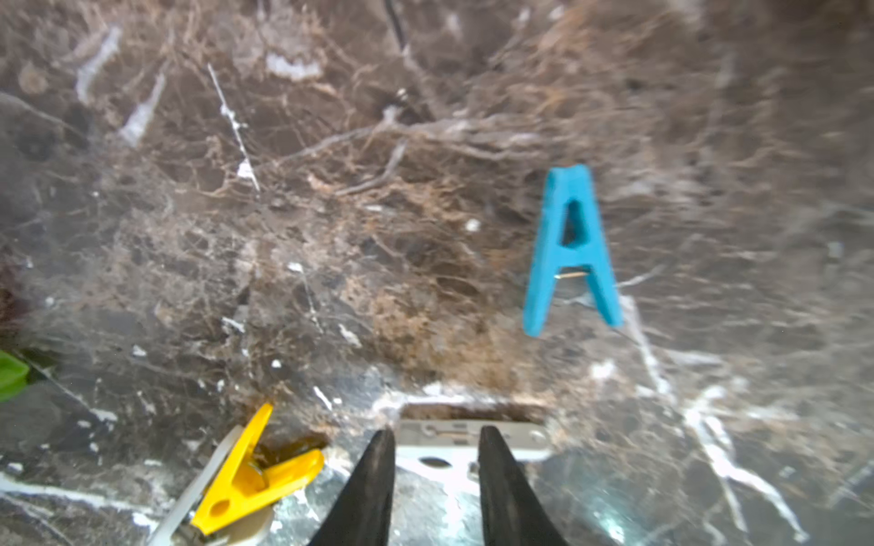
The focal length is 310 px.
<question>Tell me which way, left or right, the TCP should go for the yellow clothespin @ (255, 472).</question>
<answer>Left</answer>
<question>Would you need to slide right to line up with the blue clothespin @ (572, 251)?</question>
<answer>Yes</answer>
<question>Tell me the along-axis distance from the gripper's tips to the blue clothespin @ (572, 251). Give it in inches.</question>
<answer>Roughly 0.9 inches</answer>
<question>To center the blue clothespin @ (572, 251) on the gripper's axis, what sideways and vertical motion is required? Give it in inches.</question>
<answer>Right: 1.6 inches, then up: 2.1 inches</answer>
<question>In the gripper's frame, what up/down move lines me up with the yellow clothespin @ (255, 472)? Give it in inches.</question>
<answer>Down: 1.2 inches</answer>
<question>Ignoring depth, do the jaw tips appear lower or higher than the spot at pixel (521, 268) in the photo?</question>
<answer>Lower</answer>
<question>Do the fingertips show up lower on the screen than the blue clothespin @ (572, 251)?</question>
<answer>Yes</answer>
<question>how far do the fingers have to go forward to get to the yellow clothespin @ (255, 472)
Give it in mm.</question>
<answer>Roughly 11 millimeters</answer>
